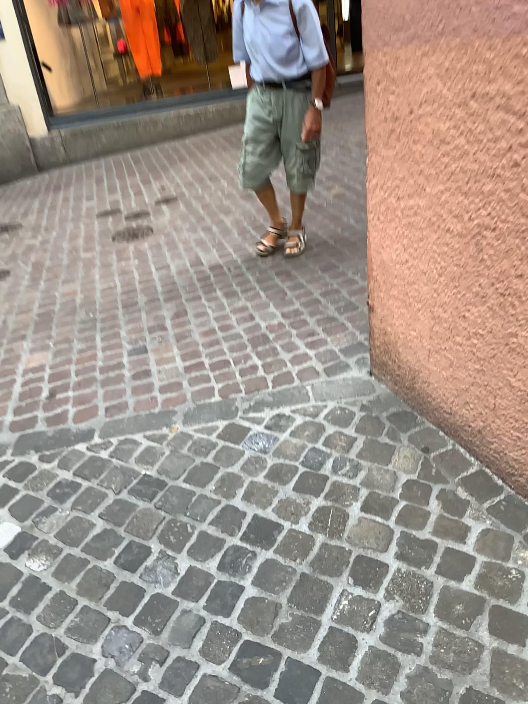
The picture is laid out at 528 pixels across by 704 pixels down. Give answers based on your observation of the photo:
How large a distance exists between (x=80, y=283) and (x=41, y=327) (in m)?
0.60

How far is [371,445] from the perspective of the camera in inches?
74.5

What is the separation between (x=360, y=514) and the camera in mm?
1667

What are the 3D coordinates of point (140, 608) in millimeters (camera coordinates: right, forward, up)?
(-318, 1521, -683)

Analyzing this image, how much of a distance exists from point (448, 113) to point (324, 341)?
1.21 m

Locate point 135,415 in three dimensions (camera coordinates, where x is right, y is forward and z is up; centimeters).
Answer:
(-49, 225, -27)

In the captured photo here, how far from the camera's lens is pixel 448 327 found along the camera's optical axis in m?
1.68

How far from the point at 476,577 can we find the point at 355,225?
8.48ft

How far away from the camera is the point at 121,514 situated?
1808mm

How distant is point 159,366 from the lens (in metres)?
2.56

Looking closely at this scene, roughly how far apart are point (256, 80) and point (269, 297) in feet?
3.50

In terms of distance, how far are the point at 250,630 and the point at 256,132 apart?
240cm

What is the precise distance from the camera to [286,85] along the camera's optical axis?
9.55 feet

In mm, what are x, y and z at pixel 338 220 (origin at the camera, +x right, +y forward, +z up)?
(489, 3801, 806)

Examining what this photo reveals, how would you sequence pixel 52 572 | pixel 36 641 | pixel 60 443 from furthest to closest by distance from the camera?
pixel 60 443 → pixel 52 572 → pixel 36 641

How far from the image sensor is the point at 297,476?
183 centimetres

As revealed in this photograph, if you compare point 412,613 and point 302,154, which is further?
point 302,154

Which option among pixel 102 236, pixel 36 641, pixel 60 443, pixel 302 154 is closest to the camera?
pixel 36 641

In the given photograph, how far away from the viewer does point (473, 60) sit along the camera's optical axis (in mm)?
1309

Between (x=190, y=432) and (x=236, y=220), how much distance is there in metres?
2.49

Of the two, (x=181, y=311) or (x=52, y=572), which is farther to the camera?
(x=181, y=311)

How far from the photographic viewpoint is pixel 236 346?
8.49ft

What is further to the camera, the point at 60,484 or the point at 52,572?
the point at 60,484
